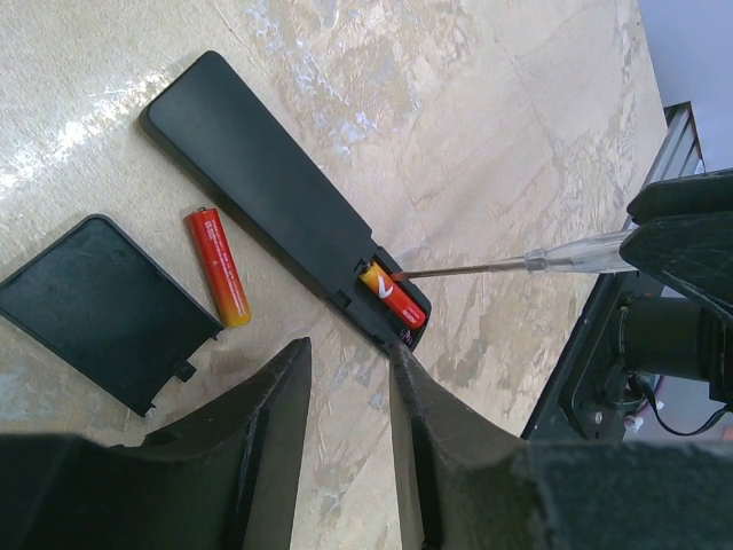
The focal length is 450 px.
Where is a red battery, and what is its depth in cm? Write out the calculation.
Position in the image: (204, 224)
Endpoints: (200, 210), (239, 324)
Span in pixels = √((239 - 200)² + (324 - 210)²) = 120 px
True span ≈ 4.2 cm
Distance = focal length × true span / span in pixels = 450 × 4.2 / 120 = 15.8 cm
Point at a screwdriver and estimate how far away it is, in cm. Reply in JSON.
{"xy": [593, 254], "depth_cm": 14.1}
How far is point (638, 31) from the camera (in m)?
0.42
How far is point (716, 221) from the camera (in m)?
0.11
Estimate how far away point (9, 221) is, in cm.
12.6
